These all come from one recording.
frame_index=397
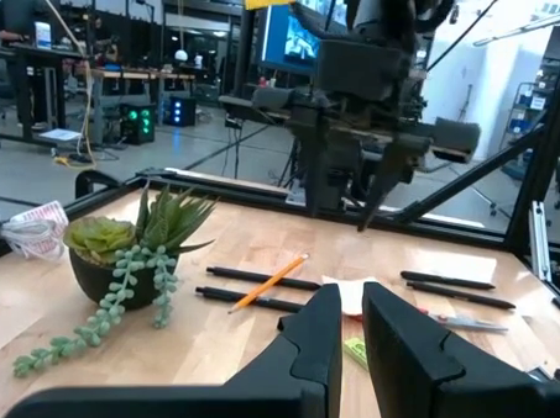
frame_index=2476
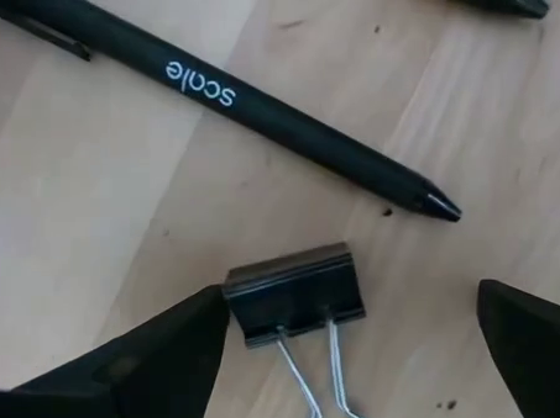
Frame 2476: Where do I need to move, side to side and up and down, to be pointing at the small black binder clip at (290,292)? Just 1.5 cm left and 0.8 cm up.
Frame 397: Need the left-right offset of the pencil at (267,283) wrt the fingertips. Roughly 6.2 cm left.
